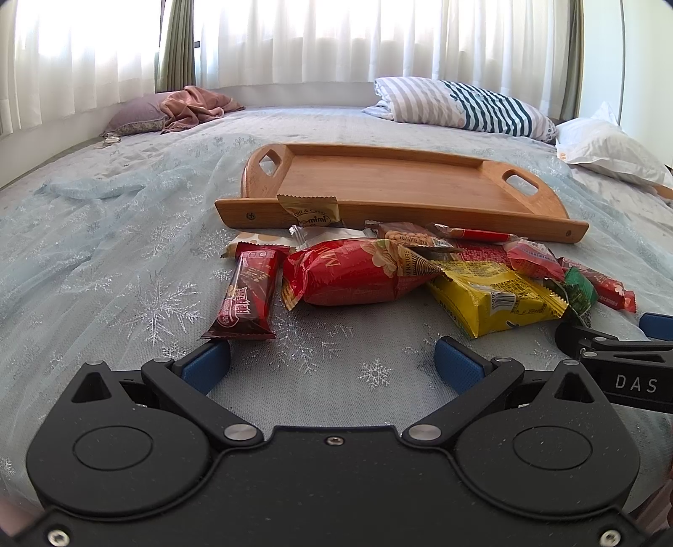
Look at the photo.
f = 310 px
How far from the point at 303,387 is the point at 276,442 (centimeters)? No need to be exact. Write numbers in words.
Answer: seven centimetres
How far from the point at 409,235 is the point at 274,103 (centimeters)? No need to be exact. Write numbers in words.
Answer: one hundred sixty-four centimetres
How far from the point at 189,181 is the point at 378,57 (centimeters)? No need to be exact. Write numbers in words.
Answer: one hundred fifty-one centimetres
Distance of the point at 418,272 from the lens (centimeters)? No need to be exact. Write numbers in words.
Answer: seventeen centimetres
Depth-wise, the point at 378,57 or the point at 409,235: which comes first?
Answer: the point at 409,235
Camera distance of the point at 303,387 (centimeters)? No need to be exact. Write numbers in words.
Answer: thirteen centimetres
